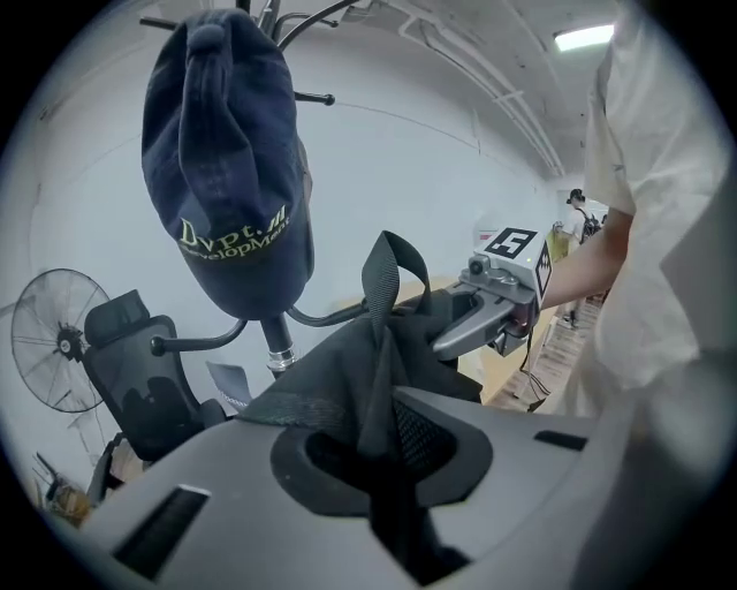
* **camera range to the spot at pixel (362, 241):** 1.22 m
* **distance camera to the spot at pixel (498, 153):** 1.65 m
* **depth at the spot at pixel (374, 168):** 1.11 m
